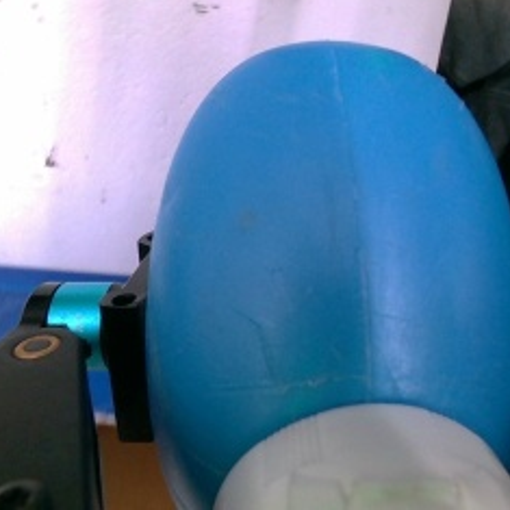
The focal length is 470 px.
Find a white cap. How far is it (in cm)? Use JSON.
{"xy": [383, 456], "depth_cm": 5.3}
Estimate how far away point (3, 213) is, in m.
0.335
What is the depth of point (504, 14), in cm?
41.9
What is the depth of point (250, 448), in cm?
6.2
